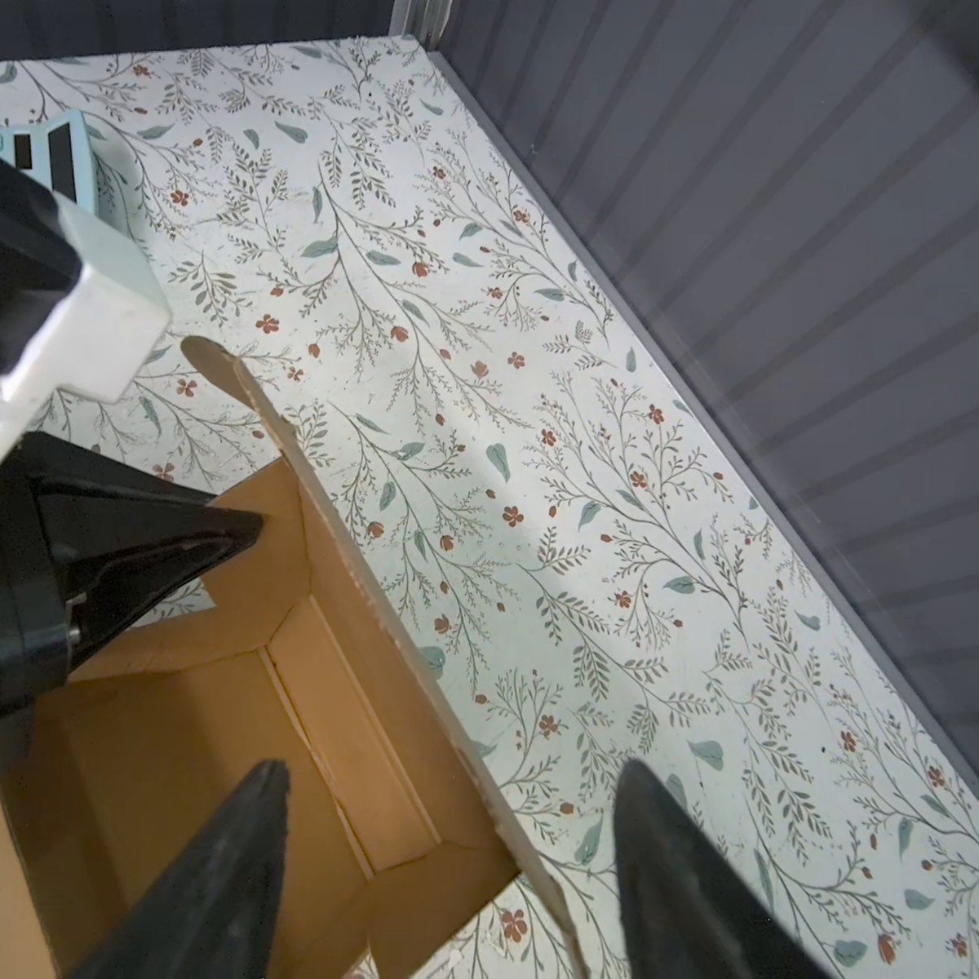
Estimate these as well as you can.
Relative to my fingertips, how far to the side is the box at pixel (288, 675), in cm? 9.8 centimeters left
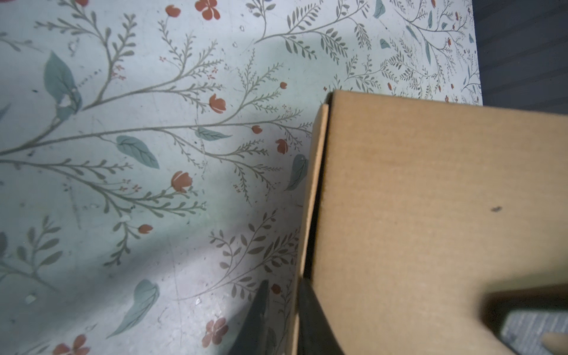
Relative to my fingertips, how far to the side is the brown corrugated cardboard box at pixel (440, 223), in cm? 7.1 centimeters right
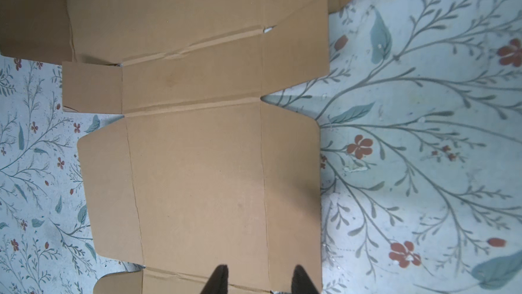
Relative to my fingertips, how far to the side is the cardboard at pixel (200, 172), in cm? 5.8 centimeters left
